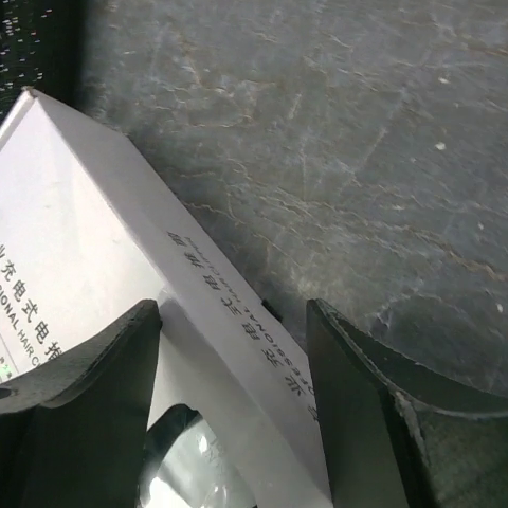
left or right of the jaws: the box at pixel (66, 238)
Horizontally, the box at pixel (66, 238) is offset from the gripper to the left.
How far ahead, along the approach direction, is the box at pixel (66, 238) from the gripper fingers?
The remaining forward travel before the fingers are even with the box at pixel (66, 238) is 36 millimetres.
